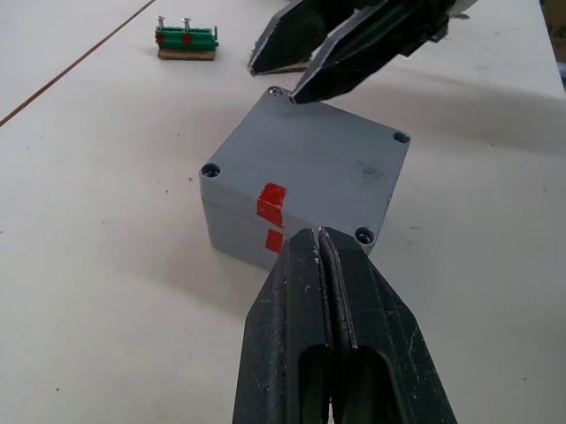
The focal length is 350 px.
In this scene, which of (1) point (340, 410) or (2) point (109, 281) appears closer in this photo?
(1) point (340, 410)

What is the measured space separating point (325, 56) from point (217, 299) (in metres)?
0.12

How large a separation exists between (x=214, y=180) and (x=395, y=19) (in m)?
0.10

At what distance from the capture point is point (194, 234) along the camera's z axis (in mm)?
189

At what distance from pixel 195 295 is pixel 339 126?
106 millimetres

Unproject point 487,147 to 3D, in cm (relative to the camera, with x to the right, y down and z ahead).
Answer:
(15.2, -4.7, 26.0)

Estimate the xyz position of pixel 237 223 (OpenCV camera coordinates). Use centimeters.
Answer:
(-2.0, 0.5, 15.4)

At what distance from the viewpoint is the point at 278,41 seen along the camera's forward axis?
0.17 metres

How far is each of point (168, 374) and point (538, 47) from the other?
45.5cm

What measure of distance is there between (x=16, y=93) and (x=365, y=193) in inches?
9.83

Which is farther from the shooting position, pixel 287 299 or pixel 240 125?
pixel 240 125

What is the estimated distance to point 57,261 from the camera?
0.17m

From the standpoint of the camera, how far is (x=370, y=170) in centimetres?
15.3

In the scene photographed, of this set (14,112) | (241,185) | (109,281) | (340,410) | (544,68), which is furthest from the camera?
(544,68)

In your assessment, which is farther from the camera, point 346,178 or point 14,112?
point 14,112

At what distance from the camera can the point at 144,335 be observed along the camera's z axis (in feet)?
0.52

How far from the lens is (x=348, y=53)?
152 mm

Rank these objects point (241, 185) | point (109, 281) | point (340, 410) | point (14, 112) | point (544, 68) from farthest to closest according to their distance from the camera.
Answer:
point (544, 68) → point (14, 112) → point (109, 281) → point (241, 185) → point (340, 410)

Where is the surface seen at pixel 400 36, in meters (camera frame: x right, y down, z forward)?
(0.052, -0.078, 0.155)

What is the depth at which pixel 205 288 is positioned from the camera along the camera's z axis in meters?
0.17

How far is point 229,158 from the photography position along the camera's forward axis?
149mm

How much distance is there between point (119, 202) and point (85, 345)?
0.08 metres

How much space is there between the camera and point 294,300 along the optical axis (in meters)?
0.07
